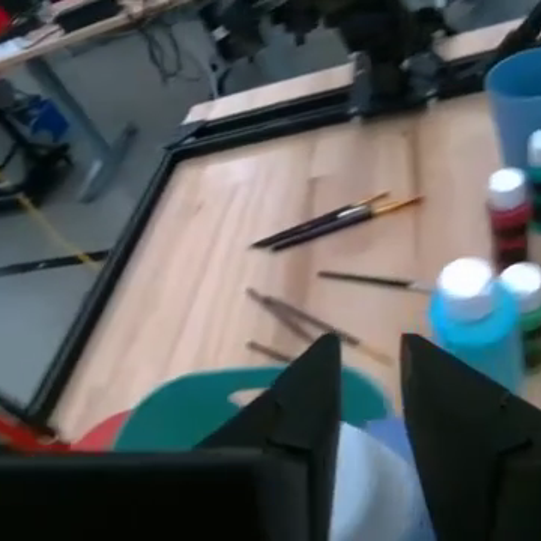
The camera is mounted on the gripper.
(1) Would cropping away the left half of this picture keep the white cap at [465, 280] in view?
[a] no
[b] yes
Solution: b
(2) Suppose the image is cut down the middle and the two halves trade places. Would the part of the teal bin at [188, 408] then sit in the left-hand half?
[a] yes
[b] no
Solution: b
